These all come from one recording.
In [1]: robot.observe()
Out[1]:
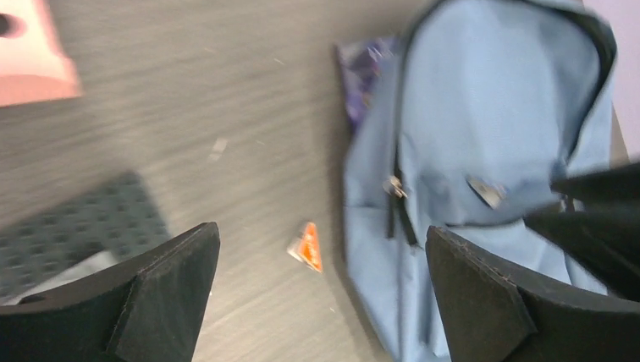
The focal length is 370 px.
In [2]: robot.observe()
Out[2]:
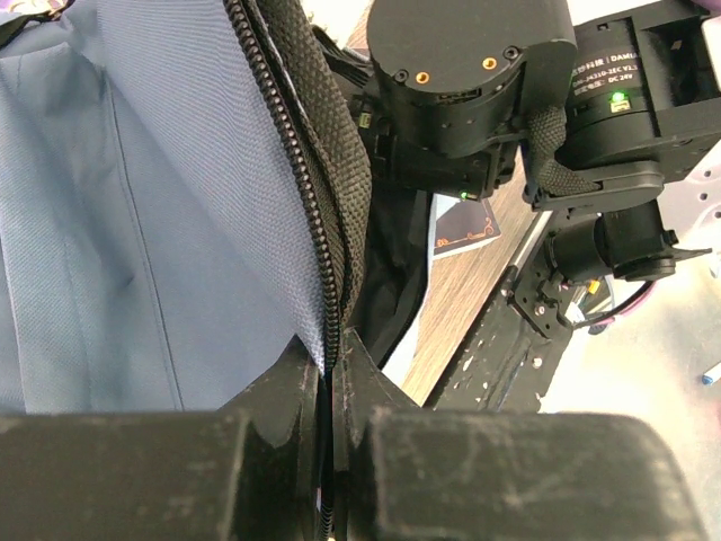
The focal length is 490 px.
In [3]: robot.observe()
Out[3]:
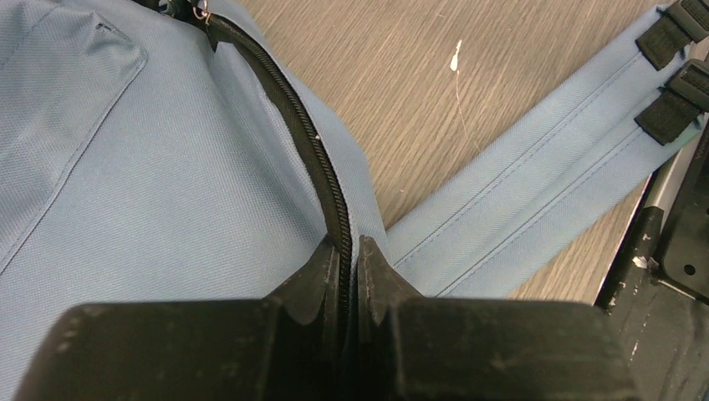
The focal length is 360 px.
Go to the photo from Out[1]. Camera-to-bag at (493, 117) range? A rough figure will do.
40 cm.
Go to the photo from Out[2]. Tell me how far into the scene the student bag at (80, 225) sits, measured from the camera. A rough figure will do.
28 cm.
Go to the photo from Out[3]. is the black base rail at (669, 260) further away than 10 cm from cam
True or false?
True.
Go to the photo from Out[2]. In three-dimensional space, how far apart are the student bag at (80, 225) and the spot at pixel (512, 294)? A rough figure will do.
41 cm.
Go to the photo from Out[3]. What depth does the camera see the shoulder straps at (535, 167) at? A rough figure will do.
23 cm.
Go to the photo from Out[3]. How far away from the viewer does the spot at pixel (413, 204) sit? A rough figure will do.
24 cm.
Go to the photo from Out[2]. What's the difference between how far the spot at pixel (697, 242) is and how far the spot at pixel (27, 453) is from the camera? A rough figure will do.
39 cm.
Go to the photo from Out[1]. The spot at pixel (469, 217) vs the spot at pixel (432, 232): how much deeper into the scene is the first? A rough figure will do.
20 cm.
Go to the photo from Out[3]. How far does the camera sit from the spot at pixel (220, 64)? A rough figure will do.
19 cm.
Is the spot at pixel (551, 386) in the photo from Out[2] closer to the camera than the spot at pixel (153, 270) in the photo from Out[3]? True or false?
False.
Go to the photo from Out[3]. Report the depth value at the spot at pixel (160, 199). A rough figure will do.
18 cm.
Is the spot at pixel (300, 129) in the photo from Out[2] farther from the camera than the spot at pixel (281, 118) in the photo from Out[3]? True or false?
False.
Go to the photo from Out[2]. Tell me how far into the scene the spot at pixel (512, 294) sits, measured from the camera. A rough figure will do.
52 cm.
